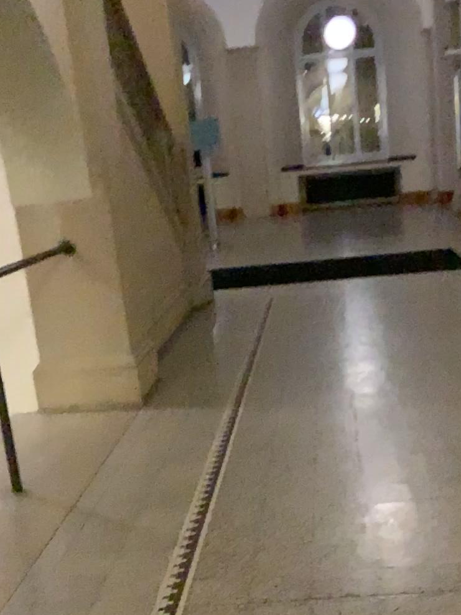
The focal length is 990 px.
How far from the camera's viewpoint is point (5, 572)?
3325 millimetres

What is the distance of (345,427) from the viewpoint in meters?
4.60

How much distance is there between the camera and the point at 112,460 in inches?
178

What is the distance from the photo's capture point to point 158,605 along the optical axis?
302 centimetres

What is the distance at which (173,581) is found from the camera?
318cm

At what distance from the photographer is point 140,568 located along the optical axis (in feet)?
10.9

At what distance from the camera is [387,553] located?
3.21 meters
